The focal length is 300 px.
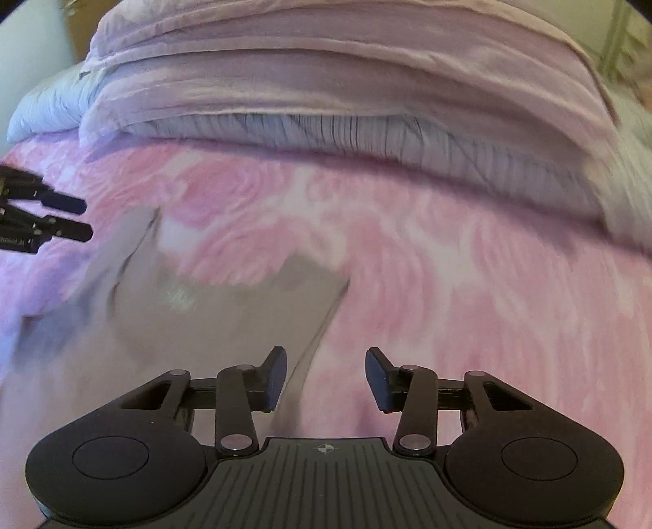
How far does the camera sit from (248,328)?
24.9cm

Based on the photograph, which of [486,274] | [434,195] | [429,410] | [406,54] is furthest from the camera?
[434,195]

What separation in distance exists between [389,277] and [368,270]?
2.1cm

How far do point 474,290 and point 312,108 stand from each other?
0.837ft

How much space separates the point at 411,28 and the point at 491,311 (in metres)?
0.279

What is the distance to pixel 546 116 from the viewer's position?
192mm

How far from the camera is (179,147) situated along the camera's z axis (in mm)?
382

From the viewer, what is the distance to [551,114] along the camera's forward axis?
7.39 inches

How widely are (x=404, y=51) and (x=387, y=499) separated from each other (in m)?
0.312

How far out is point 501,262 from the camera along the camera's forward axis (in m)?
0.289

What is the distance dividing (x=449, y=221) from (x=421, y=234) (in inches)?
1.71

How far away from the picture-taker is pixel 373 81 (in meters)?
0.255

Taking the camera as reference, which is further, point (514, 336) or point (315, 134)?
point (315, 134)

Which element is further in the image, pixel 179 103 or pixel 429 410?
pixel 179 103

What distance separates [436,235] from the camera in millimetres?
306

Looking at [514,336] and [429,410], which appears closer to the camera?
[429,410]

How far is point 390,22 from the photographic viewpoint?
19.8cm

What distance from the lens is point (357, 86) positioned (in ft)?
0.867

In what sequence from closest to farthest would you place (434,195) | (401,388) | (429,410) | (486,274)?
(429,410) < (401,388) < (486,274) < (434,195)

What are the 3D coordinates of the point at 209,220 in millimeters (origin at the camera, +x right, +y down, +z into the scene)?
(-124, -64, 312)

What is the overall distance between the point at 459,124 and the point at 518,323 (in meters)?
0.211

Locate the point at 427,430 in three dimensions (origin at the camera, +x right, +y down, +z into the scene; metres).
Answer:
(0.024, 0.034, 0.060)

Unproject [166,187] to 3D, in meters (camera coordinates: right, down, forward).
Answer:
(-0.203, -0.119, 0.344)
